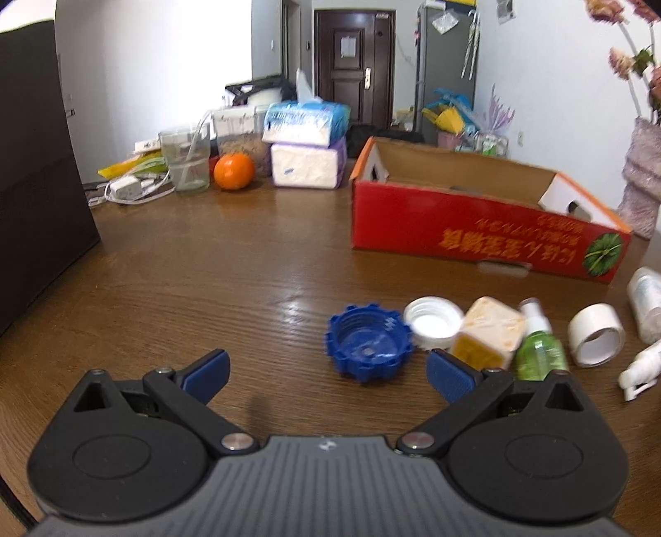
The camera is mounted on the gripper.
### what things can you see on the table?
there's a blue ridged cap, a white round lid, a cream block, a small green bottle, a white ring, a red box, an orange fruit, tissue packs and a glass, among other things.

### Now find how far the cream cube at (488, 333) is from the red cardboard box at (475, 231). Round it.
About 13 centimeters.

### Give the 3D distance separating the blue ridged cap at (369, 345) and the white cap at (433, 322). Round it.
About 5 centimeters.

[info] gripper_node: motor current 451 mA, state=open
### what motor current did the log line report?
451 mA

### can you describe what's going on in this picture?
a black gripper with blue pads on its fingertips is held open over a brown wooden table with a row of small items in front of it. behind them are an open cardboard box and some household clutter. further back there's a room with white walls and a dark door.

